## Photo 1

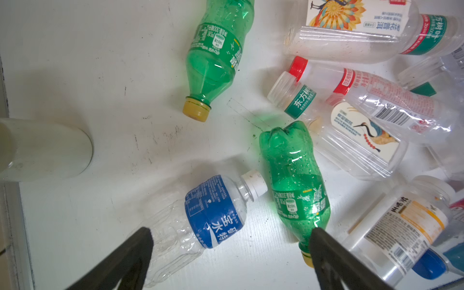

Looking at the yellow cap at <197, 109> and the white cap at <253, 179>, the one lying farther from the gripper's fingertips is the yellow cap.
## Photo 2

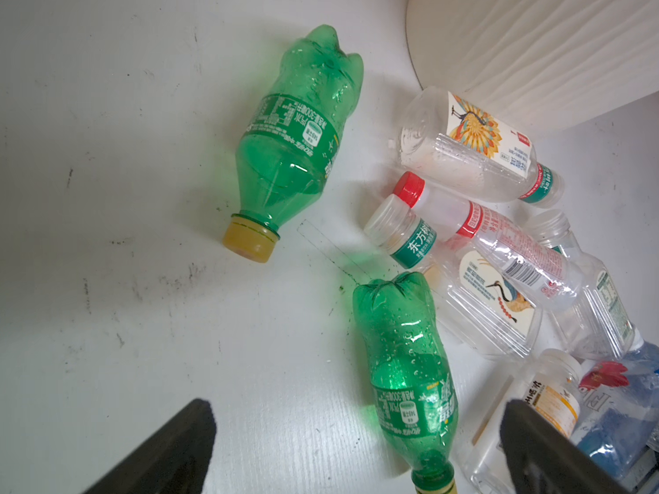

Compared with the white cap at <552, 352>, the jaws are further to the left in the image.
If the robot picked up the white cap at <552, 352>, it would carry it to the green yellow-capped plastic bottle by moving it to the left in the frame.
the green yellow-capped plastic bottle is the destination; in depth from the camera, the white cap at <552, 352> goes closer
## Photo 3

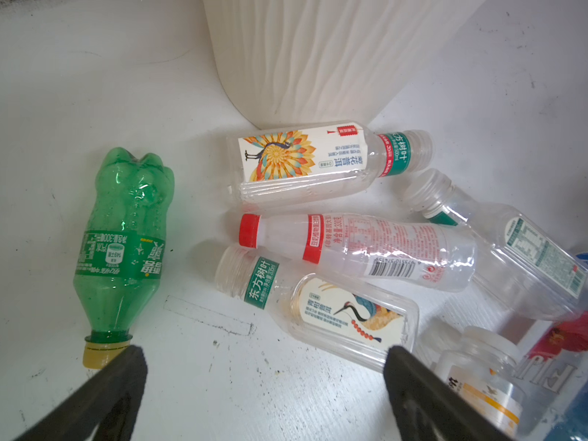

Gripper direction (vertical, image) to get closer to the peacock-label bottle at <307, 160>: up.
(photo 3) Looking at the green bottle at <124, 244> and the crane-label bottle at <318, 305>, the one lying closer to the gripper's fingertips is the crane-label bottle.
